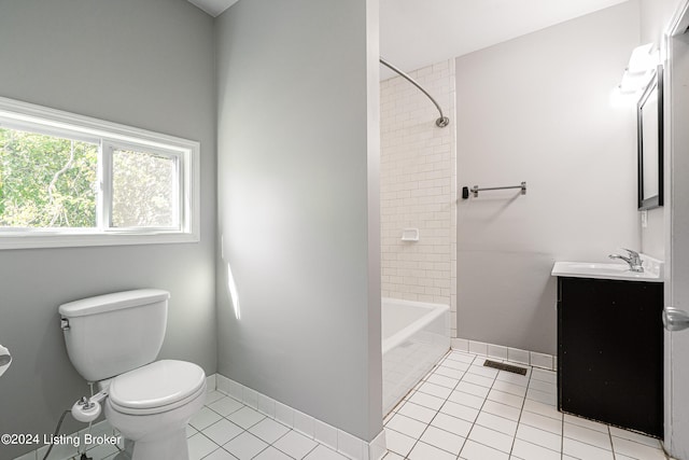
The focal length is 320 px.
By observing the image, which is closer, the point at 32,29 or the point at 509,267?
the point at 32,29

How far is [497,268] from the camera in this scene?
2791 millimetres

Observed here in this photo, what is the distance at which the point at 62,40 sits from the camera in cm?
168

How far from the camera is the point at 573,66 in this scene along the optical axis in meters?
2.49

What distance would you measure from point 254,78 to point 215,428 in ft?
7.07

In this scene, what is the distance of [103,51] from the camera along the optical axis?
1821 millimetres

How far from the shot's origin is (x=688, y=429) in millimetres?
1532

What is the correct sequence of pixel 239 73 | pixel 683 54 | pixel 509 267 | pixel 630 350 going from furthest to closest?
pixel 509 267, pixel 239 73, pixel 630 350, pixel 683 54

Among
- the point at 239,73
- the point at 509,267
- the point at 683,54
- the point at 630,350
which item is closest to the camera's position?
the point at 683,54

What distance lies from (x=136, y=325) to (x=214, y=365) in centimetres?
82

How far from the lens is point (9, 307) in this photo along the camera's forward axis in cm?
151

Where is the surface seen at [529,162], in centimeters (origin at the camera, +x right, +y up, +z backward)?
(151, 56, -266)

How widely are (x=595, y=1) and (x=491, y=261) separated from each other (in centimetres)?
202

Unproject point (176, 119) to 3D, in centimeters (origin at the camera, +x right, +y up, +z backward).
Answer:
(-112, 73, -215)

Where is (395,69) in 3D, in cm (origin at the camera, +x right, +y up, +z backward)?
(34, 106, -215)

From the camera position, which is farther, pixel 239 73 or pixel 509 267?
pixel 509 267

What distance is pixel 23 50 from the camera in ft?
5.08

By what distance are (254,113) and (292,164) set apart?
51 cm

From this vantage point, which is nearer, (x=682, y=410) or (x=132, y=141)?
(x=682, y=410)

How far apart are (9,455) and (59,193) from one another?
4.16ft

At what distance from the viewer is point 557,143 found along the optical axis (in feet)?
8.36

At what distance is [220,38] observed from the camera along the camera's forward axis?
7.73 ft

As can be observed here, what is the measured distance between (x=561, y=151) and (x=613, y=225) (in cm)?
66
